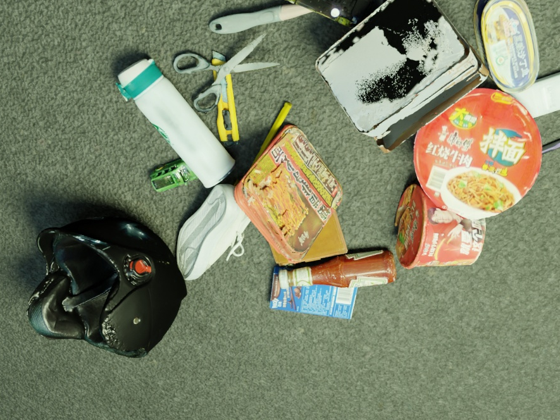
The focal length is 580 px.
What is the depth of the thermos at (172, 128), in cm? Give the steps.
Edge pixels: (128, 67), (221, 181)
Actual span across the line of sight ≈ 23.4 cm
Span in pixels = sqrt((221 - 128)^2 + (181 - 67)^2) = 147 px
Depth = focal length * actual span / span in pixels = 580 * 23.4 / 147 = 92.3 cm
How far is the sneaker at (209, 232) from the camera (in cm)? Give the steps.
Edge pixels: (176, 258), (249, 219)
Actual span across the line of sight ≈ 14.5 cm
Span in pixels = sqrt((249 - 176)^2 + (258 - 219)^2) = 83 px
Depth = focal length * actual span / span in pixels = 580 * 14.5 / 83 = 101.3 cm
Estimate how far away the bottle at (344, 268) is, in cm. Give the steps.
Edge pixels: (278, 280), (395, 265)
Actual span across the line of sight ≈ 20.8 cm
Span in pixels = sqrt((395 - 278)^2 + (280 - 265)^2) = 118 px
Depth = focal length * actual span / span in pixels = 580 * 20.8 / 118 = 102.2 cm
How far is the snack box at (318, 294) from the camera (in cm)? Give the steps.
Edge pixels: (271, 287), (355, 299)
Actual span across the line of sight ≈ 16.0 cm
Span in pixels = sqrt((355 - 271)^2 + (299 - 287)^2) = 85 px
Depth = focal length * actual span / span in pixels = 580 * 16.0 / 85 = 109.2 cm
